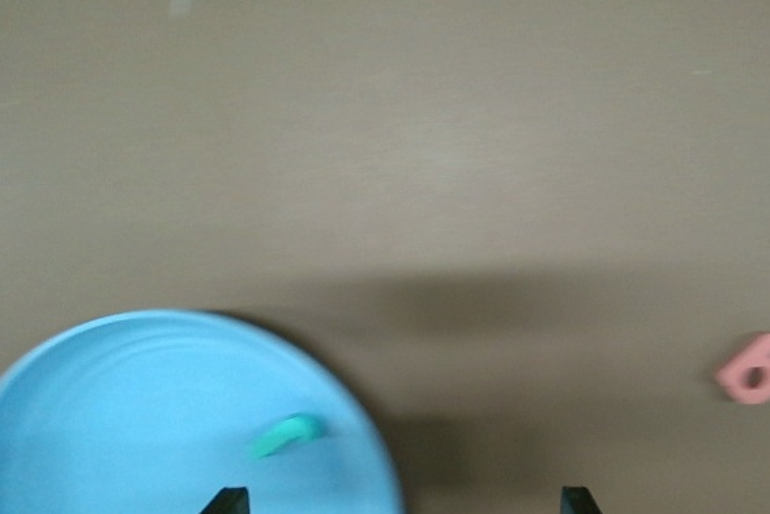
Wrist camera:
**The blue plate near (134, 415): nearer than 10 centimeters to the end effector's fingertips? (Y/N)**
N

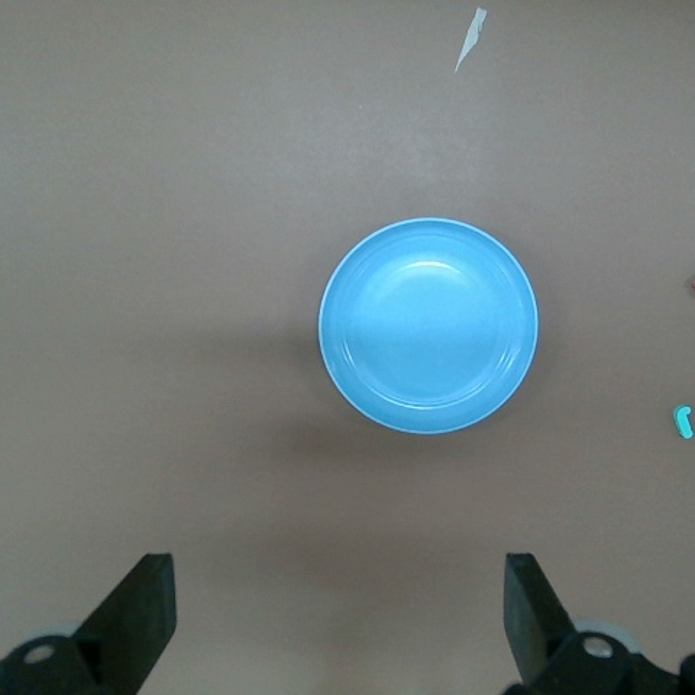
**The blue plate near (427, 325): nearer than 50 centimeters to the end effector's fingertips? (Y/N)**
Y

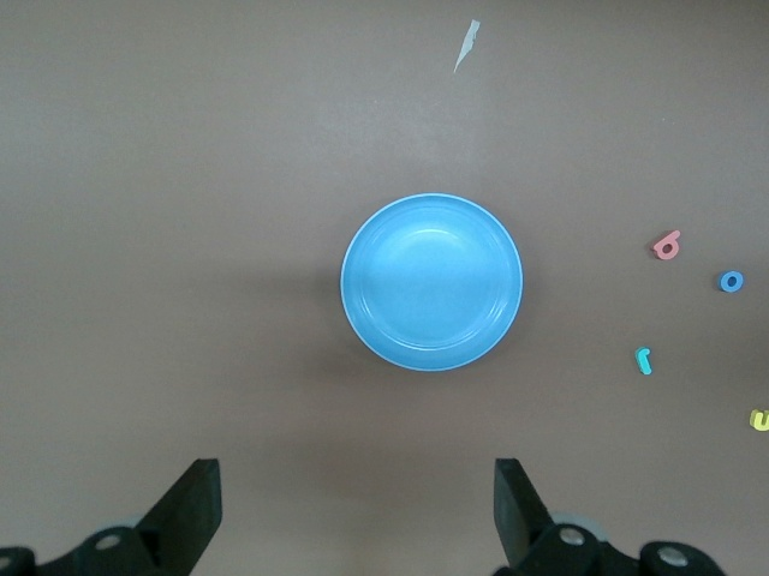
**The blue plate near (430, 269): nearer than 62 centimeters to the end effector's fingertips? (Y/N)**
Y

